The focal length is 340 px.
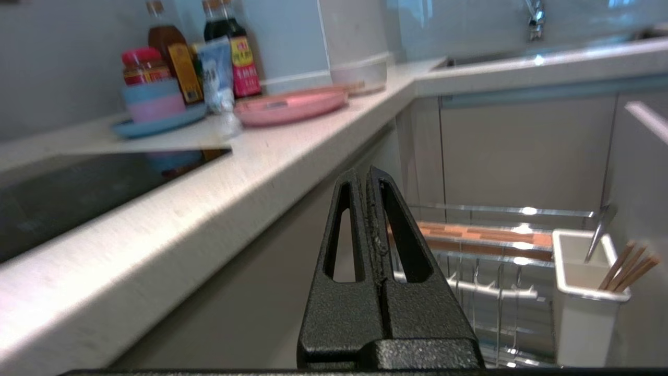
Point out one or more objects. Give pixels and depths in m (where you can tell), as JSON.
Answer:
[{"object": "caddy", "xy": [584, 282]}, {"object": "rack", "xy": [470, 286], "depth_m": 0.619}]

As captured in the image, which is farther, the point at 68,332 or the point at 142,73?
the point at 142,73

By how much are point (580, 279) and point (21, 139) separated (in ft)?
3.268

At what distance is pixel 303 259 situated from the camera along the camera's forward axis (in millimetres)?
408

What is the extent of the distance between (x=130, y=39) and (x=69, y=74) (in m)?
0.167

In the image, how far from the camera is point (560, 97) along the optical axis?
644 mm

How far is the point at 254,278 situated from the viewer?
333mm

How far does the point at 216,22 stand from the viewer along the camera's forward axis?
0.766 metres

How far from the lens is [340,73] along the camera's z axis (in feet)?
2.080

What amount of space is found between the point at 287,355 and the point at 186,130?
44.5 centimetres

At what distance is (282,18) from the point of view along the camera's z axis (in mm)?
781

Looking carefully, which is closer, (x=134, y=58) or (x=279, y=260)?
(x=279, y=260)

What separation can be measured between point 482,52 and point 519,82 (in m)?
0.542

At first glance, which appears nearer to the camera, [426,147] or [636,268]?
[636,268]

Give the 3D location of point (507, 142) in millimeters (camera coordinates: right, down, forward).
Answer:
(369, -107, 719)

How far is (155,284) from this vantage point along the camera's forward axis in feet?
0.704

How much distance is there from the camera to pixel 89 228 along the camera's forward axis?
0.843ft

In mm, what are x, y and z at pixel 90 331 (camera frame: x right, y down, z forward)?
(-132, 76, 184)
